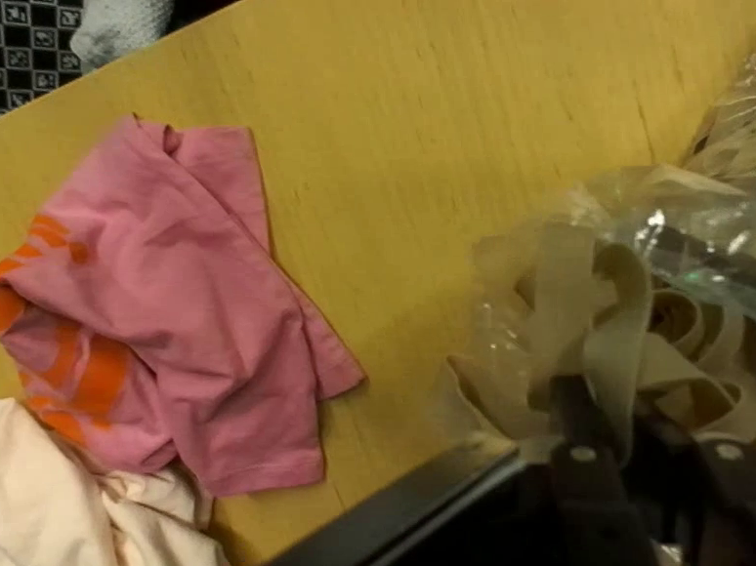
**With the gripper opened to 20 cm, will the pink cloth at x=182, y=357 fit between the fingers?**
yes

**Say how far the pale cloth at x=82, y=545 is from the pink cloth at x=182, y=357. (in cm)**
About 13.9 cm.

